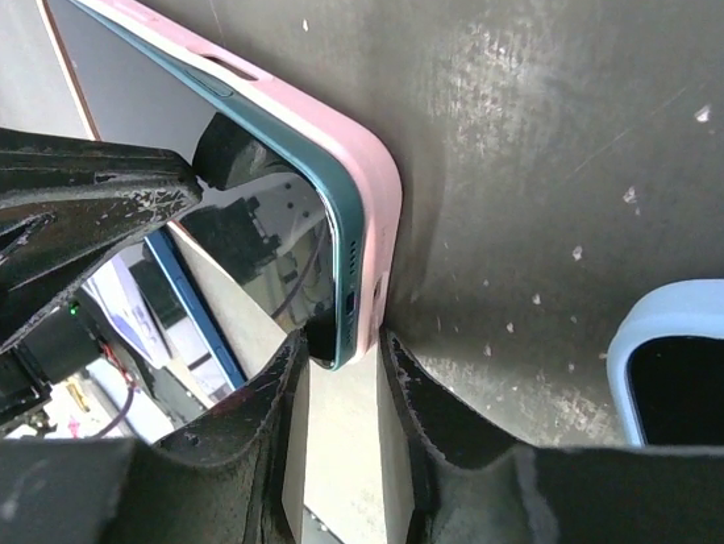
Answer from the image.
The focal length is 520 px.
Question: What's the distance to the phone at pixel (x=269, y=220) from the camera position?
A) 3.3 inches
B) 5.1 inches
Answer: B) 5.1 inches

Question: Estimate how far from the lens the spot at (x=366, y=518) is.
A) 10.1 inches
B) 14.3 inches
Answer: A) 10.1 inches

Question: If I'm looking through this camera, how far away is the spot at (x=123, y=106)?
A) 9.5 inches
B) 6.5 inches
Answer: B) 6.5 inches

